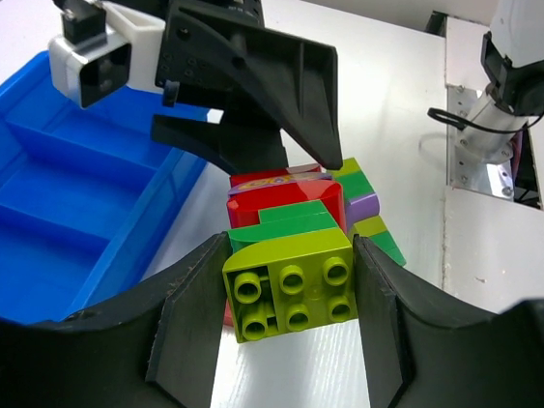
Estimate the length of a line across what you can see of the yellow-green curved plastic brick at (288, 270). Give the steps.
Real span ≈ 3.5 cm
Endpoints: (282, 237), (301, 330)
Span in the image = sqrt((301 - 282)^2 + (330 - 237)^2) = 95 px
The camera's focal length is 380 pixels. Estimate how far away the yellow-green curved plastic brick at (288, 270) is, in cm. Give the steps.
Distance = focal length * real span / span in the image = 380 * 3.5 / 95 = 14.0 cm
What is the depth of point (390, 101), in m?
0.566
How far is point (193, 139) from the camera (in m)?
0.270
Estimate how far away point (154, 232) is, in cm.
37.9
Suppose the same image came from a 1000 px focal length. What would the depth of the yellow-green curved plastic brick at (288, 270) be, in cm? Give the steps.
Distance = focal length * real span / span in the image = 1000 * 3.5 / 95 = 36.8 cm
